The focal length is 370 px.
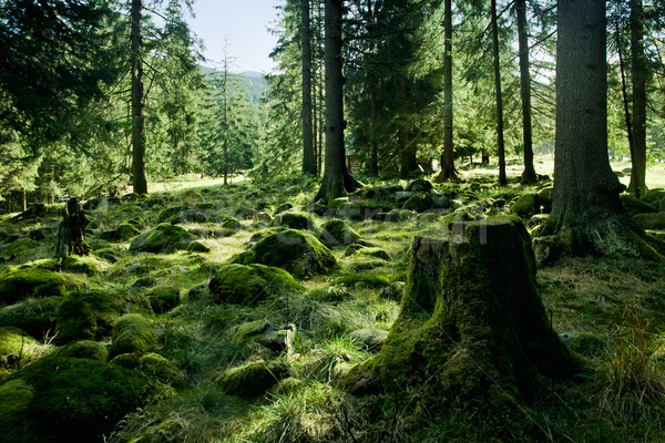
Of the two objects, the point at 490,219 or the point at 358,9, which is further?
the point at 358,9

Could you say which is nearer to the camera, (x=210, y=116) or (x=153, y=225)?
(x=153, y=225)

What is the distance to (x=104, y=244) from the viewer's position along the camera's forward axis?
8.18 meters

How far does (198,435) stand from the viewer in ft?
6.98

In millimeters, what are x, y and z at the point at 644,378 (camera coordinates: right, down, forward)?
(1635, 822, 1949)

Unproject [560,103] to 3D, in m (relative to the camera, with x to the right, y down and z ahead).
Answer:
(3.49, -1.81, 5.71)

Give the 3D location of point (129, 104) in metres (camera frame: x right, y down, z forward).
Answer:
(-9.32, -5.36, 17.05)

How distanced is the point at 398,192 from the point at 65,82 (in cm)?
935

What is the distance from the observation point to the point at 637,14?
969 cm

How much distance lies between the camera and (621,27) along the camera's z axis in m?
9.57

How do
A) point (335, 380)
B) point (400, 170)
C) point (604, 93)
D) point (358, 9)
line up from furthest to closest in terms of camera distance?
point (400, 170), point (358, 9), point (604, 93), point (335, 380)

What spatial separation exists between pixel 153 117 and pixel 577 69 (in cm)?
1577

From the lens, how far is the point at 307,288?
4.98 meters

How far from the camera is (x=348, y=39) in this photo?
11.0 metres

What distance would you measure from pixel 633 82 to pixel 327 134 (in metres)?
9.33

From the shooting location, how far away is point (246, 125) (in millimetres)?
41719

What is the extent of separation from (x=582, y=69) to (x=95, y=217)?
42.5ft

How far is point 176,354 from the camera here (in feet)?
10.6

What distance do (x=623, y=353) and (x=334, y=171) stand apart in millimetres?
10186

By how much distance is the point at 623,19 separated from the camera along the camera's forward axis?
9.20m

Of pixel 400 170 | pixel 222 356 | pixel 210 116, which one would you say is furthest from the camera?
pixel 210 116

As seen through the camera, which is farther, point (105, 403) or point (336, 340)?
point (336, 340)

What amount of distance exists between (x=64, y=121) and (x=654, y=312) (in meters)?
11.9
